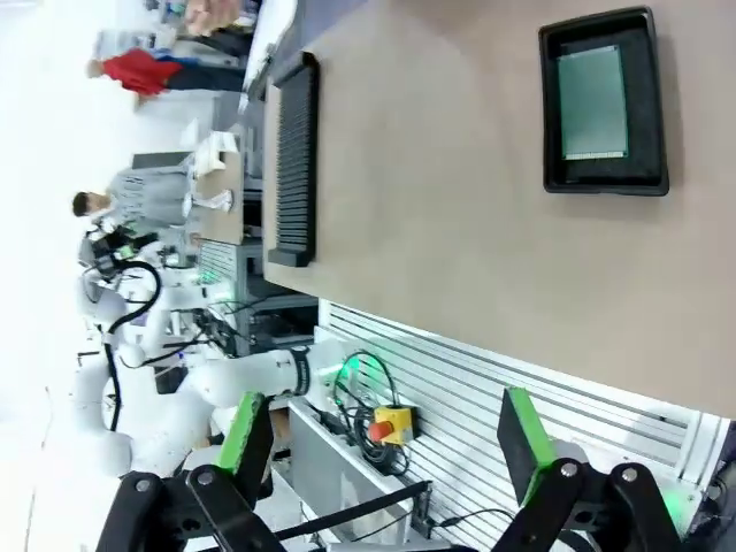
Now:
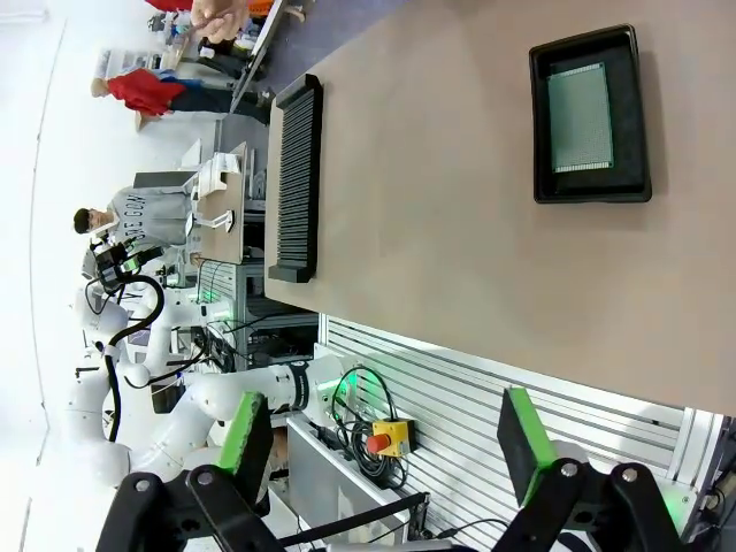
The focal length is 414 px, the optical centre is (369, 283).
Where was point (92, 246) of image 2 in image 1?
[88, 233]
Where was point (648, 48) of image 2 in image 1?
[666, 32]
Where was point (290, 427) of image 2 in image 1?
[291, 410]
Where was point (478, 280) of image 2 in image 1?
[483, 270]
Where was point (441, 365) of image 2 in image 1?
[444, 352]
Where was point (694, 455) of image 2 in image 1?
[701, 453]
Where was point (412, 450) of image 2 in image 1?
[415, 437]
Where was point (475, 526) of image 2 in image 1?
[478, 515]
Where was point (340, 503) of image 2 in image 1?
[344, 488]
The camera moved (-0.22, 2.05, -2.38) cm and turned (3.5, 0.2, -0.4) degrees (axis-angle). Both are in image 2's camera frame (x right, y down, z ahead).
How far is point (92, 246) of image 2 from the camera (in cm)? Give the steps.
Same point in image 1: (88, 233)
Lens distortion: too large to triangulate
Depth by eye ≈ 85.1 cm
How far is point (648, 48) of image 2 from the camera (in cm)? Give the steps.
Same point in image 1: (666, 32)
Lens distortion: too large to triangulate
Depth by eye ≈ 31.3 cm
